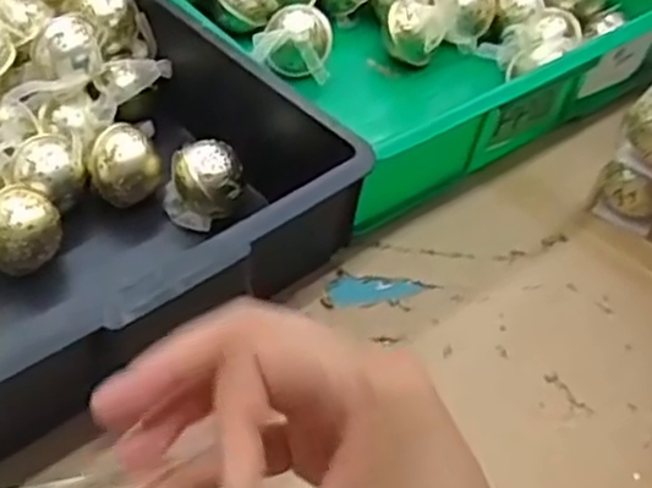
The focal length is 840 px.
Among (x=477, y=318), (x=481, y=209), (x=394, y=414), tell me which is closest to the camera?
(x=394, y=414)

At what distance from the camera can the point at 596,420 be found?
21.87 inches

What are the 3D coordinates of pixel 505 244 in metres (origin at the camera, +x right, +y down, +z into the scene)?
(0.136, 0.001, 0.654)

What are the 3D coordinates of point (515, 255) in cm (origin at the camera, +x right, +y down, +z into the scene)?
(14.2, 0.9, 64.8)

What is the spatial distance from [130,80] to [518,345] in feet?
1.169

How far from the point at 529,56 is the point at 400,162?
0.569ft

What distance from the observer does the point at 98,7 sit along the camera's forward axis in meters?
0.656

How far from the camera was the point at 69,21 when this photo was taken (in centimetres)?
61.6

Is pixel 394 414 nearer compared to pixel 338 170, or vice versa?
pixel 394 414

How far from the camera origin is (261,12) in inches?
30.94

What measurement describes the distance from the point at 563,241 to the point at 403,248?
0.125 m

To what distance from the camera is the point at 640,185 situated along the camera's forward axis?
65.5 cm

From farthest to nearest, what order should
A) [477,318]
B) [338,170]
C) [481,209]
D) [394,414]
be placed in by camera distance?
[481,209]
[477,318]
[338,170]
[394,414]

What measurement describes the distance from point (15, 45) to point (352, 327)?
1.115 ft

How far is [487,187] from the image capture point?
68.3 cm

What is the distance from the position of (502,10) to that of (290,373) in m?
0.660

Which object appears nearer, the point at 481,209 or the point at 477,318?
the point at 477,318

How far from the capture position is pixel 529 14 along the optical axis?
0.798 meters

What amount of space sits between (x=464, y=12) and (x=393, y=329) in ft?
1.212

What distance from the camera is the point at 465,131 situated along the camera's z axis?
663mm

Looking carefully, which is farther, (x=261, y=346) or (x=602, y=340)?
(x=602, y=340)

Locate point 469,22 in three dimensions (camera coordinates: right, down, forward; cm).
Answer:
(13.4, -21.0, 82.0)

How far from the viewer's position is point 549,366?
0.577 metres
